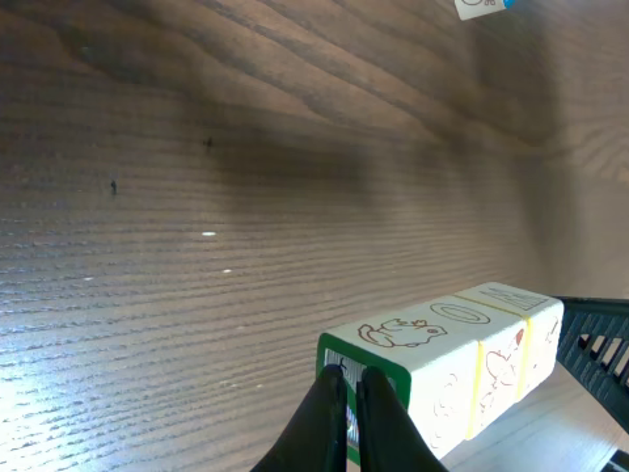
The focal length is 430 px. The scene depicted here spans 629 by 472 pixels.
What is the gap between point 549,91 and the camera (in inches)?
13.81

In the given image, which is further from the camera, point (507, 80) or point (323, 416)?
point (507, 80)

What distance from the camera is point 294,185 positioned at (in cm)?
19.7

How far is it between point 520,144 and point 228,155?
0.842 ft

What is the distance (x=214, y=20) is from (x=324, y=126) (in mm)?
65

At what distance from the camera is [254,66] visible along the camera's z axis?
17.8 centimetres

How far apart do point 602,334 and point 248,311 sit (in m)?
0.139

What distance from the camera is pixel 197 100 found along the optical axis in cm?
16.5

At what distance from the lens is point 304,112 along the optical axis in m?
0.196

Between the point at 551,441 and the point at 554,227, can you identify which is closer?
the point at 554,227

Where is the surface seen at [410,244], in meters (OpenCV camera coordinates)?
(0.059, 0.005, 0.256)

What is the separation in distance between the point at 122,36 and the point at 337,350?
0.125 m

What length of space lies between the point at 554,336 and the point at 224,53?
0.528 feet

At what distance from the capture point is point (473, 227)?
299mm

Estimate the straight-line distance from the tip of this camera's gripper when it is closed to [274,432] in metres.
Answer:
0.132

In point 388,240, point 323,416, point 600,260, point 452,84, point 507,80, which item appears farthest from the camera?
point 600,260

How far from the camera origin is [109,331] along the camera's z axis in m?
0.156

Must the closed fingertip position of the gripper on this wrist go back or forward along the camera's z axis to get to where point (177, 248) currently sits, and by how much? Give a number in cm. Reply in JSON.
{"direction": "forward", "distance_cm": 7.3}

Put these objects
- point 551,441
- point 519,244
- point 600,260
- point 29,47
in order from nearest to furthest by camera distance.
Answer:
point 29,47, point 519,244, point 551,441, point 600,260

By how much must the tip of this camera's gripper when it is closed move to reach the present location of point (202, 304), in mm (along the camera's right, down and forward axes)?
(-52, -6, 82)

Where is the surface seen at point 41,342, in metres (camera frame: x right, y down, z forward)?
(-0.087, 0.034, 0.144)

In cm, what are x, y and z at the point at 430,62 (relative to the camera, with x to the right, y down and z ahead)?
(6.9, -10.3, 24.7)

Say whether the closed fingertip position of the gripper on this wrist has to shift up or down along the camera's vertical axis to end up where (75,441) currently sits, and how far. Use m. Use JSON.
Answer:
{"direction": "down", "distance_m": 0.037}

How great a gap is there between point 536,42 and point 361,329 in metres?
0.327

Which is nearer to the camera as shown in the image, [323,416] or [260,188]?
[323,416]

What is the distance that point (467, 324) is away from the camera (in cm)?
11.6

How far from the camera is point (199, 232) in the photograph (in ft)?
0.565
